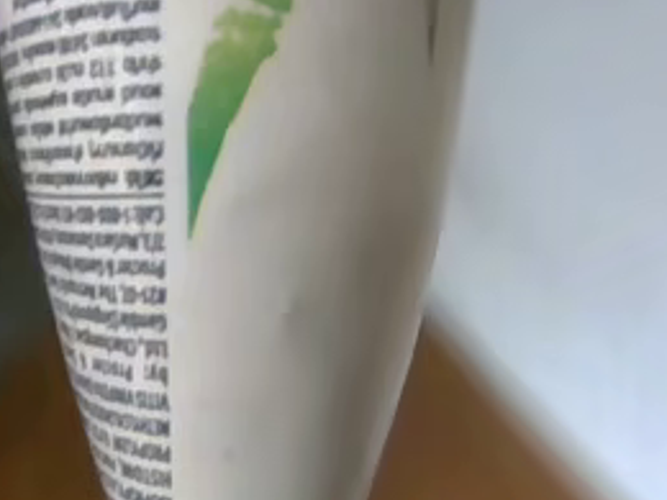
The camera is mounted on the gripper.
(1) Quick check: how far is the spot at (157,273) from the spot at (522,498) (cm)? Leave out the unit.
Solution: 63.2
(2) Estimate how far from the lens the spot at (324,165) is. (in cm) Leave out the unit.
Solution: 6.5
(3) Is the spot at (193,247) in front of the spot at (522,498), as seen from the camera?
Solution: Yes.
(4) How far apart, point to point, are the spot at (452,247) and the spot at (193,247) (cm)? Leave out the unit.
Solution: 57.1
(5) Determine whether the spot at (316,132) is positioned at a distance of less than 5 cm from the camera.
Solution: No.
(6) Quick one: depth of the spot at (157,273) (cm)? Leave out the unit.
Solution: 6.4
